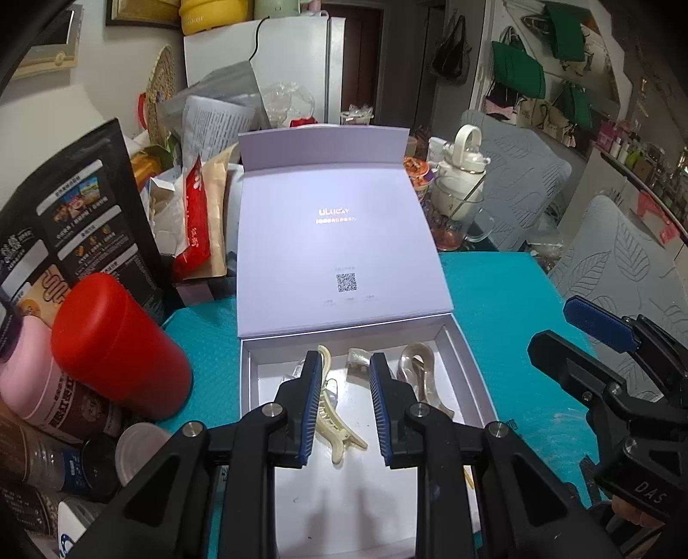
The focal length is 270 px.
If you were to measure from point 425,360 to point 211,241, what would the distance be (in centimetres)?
26.9

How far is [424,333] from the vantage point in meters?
0.287

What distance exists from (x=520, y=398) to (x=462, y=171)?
38.2 cm

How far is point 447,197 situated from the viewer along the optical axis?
1.244 feet

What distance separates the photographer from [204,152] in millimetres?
338

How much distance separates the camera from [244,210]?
28.6 centimetres

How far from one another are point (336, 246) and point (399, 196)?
114mm

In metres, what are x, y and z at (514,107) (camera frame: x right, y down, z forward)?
(1.164, -1.241, 1.176)

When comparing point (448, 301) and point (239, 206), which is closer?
point (448, 301)

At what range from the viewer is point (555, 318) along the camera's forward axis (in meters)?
0.322

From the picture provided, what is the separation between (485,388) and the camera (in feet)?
0.692

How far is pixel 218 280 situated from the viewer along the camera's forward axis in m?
0.300

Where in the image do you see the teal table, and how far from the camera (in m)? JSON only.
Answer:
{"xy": [508, 310], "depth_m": 0.333}

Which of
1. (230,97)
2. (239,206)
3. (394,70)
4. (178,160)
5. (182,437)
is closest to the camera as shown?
(182,437)

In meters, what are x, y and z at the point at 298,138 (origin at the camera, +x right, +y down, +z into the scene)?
(-0.055, -0.192, 0.290)

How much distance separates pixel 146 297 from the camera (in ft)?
0.811

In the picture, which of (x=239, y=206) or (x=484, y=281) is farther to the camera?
(x=484, y=281)

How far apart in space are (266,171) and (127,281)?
0.727 feet
